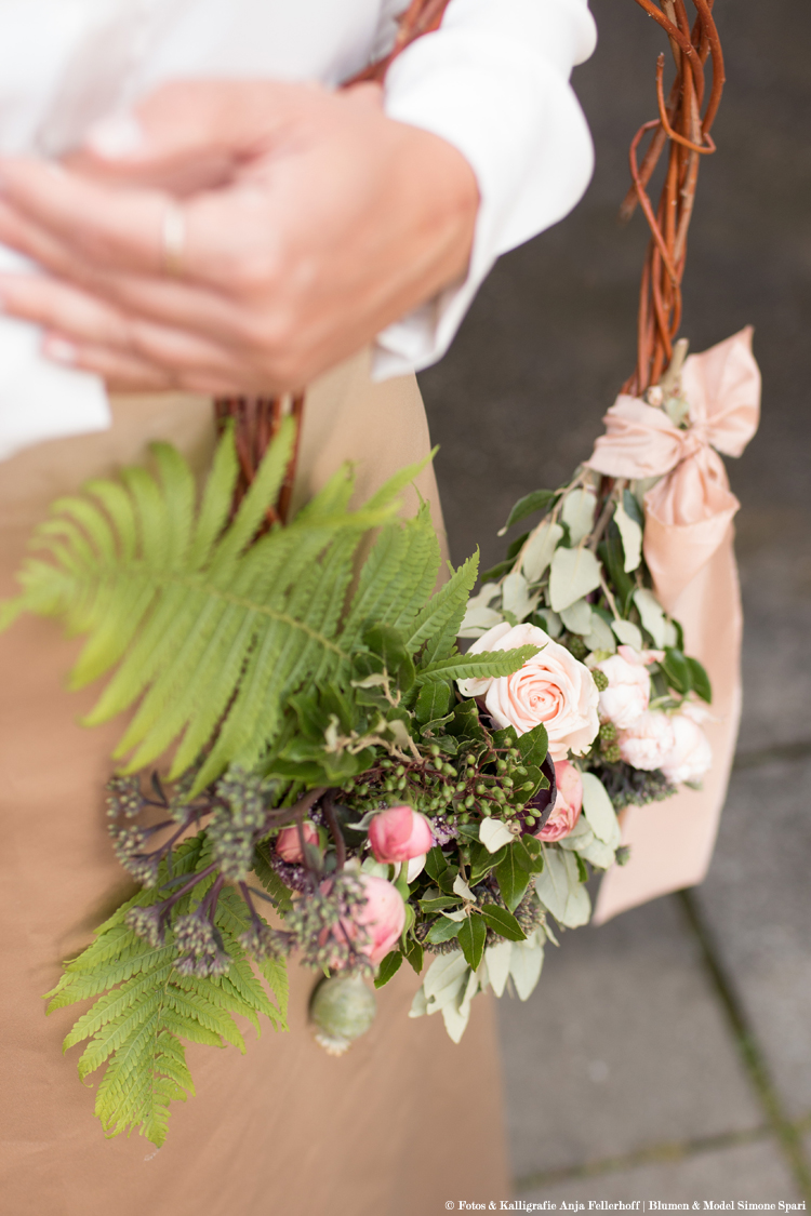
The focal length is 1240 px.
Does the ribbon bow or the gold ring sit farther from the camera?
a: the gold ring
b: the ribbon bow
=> b
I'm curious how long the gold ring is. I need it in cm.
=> 1.8cm
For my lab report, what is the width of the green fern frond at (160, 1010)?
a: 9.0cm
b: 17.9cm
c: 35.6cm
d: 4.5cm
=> a
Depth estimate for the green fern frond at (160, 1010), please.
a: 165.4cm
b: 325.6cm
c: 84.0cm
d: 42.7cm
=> d
